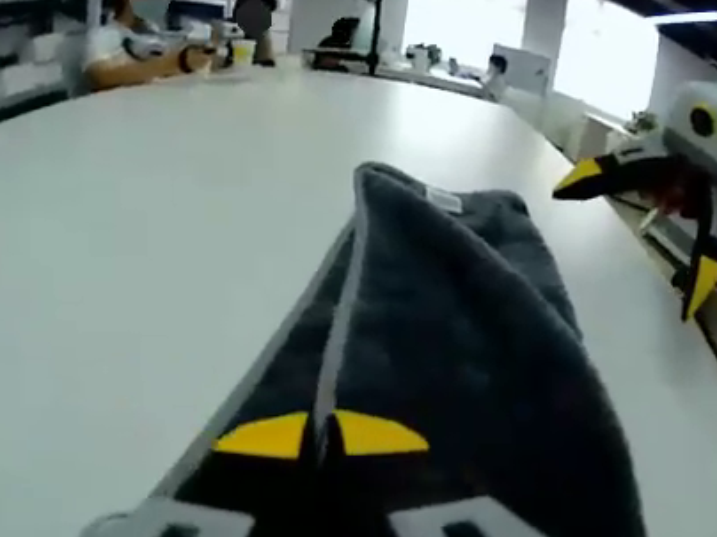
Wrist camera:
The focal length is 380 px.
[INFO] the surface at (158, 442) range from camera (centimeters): 11.6
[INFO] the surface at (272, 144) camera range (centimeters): 43.4
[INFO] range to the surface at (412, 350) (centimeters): 15.3
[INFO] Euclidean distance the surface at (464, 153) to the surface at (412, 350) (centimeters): 45.4
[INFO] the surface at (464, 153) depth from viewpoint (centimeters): 53.2
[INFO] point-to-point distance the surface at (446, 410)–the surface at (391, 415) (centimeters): 2.1
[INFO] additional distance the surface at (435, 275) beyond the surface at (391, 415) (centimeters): 6.1
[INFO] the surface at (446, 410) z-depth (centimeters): 13.1
